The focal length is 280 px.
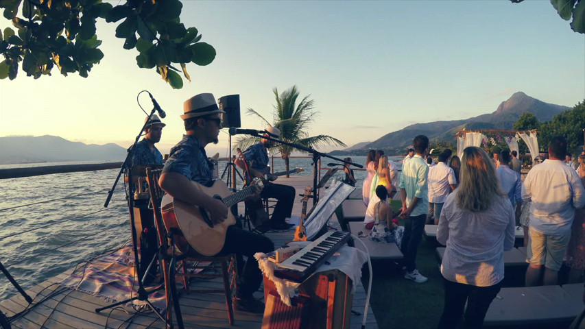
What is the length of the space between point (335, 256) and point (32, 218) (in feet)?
61.6

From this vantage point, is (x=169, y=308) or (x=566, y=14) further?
(x=169, y=308)

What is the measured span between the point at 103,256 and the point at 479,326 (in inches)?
209

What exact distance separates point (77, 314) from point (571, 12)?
4.63 meters

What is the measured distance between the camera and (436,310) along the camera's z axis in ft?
11.2

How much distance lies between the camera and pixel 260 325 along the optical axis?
2900mm

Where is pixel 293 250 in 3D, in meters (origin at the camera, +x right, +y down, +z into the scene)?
(0.01, 0.68, 2.20)

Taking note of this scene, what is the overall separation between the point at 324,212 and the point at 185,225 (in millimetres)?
1316

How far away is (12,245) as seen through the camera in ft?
31.0

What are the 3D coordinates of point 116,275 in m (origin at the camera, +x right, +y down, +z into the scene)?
(-2.47, 1.57, 3.94)

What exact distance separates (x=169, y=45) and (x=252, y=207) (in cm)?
467

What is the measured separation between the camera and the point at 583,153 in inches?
233

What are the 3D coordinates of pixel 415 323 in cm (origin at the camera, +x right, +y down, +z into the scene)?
(139, 179, 315)

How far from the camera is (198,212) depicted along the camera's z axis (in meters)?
2.62

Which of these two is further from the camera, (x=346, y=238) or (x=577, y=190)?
(x=577, y=190)

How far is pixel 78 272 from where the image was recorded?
13.2 feet

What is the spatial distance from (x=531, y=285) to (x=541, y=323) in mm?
1080

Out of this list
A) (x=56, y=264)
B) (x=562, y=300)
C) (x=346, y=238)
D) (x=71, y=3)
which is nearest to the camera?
(x=71, y=3)

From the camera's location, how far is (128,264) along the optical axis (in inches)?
167

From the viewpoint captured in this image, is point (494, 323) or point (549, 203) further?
point (549, 203)

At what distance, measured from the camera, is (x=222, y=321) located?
9.71 feet

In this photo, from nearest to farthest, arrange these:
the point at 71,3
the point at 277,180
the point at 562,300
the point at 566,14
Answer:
1. the point at 566,14
2. the point at 71,3
3. the point at 562,300
4. the point at 277,180

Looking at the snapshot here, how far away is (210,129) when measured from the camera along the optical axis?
2932 mm
